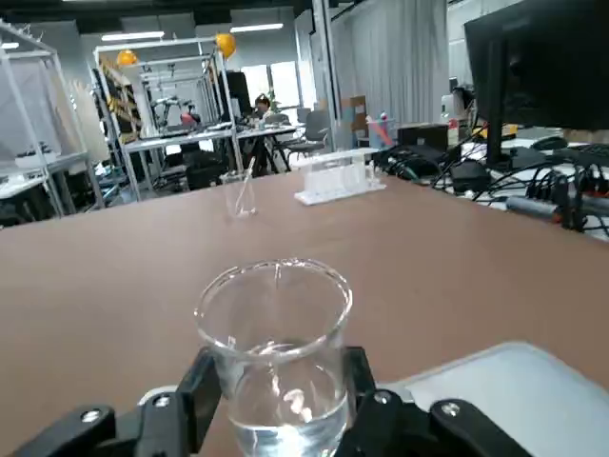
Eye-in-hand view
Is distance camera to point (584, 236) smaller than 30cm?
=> no
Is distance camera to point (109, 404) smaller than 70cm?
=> yes
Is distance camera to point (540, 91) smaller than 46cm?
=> no
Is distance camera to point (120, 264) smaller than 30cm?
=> no
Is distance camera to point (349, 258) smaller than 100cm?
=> yes
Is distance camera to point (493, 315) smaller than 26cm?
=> no
